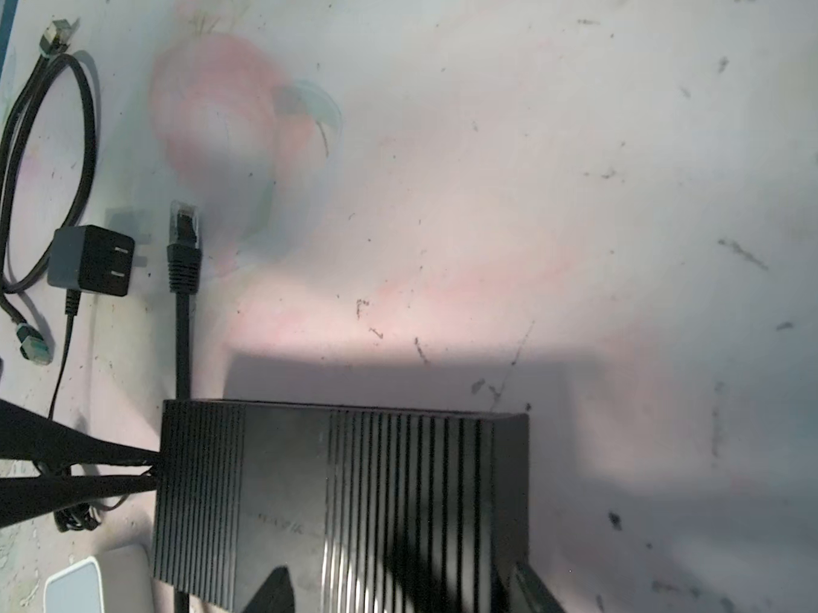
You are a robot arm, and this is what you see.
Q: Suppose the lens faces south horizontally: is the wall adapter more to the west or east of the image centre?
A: East.
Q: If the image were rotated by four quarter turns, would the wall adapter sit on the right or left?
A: Left.
